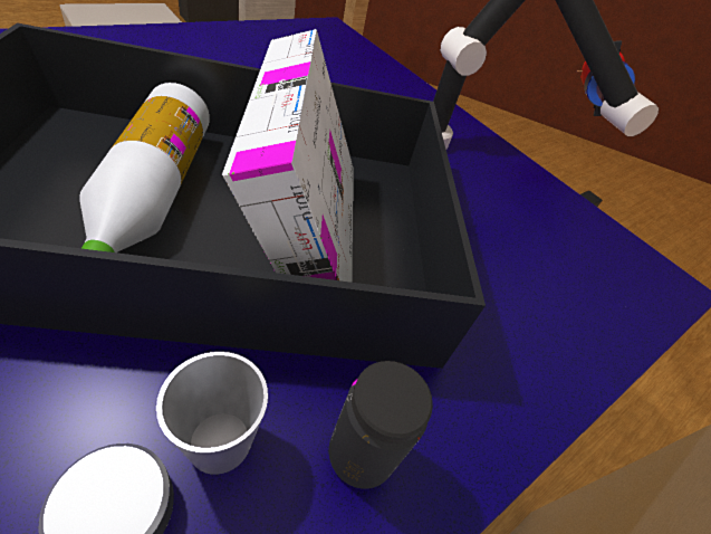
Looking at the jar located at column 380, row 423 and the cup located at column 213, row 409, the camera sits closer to the jar.
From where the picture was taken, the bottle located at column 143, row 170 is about 48.0 cm away.
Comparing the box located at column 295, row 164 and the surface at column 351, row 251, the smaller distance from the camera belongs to the box located at column 295, row 164.
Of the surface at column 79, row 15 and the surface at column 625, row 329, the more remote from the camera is the surface at column 79, row 15.
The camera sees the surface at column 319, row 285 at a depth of 37.2 cm.
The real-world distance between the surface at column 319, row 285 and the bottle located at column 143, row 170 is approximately 26.7 cm.
